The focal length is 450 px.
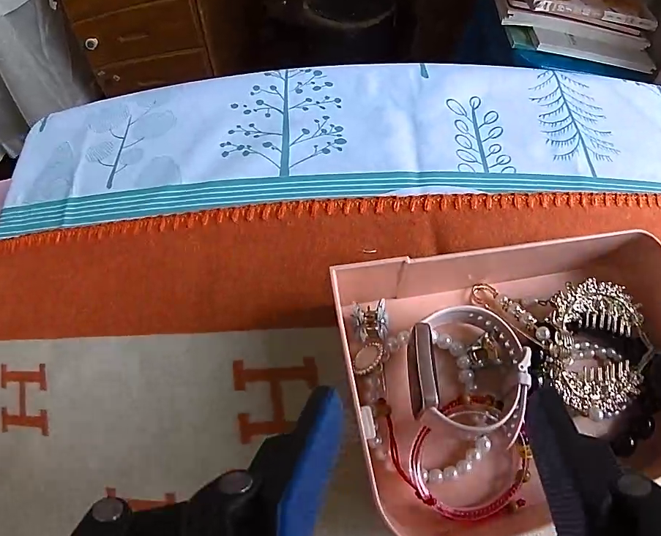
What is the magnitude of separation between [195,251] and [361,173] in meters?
0.111

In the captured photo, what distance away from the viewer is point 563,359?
0.669 feet

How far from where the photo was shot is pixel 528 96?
30.0cm

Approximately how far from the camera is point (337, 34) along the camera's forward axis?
0.988 metres

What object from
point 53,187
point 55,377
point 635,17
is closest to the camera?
point 55,377

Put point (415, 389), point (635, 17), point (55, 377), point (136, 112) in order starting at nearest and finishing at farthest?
1. point (415, 389)
2. point (55, 377)
3. point (136, 112)
4. point (635, 17)

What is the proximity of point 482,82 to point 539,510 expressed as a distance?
0.955 feet

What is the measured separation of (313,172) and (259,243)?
2.26 inches

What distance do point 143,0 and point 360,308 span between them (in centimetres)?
96.1

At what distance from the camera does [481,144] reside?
28.1cm

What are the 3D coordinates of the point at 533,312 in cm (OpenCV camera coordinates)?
(10.9, 2.4, 22.5)

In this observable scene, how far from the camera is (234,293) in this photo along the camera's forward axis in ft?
0.811

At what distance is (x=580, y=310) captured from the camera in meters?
0.209

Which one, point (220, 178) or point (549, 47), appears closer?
point (220, 178)

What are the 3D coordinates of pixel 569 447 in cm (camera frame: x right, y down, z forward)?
(5.0, 3.9, 8.1)

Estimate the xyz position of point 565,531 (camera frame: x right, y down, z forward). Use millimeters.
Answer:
(45, 54, 70)

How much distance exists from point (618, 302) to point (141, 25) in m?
1.081

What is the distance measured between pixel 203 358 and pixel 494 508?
0.551ft

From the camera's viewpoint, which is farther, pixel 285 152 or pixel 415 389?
pixel 285 152

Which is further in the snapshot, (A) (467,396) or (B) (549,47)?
(B) (549,47)

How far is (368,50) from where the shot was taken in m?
1.036

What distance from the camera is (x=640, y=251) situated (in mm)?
204

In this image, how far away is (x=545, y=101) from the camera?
298 mm
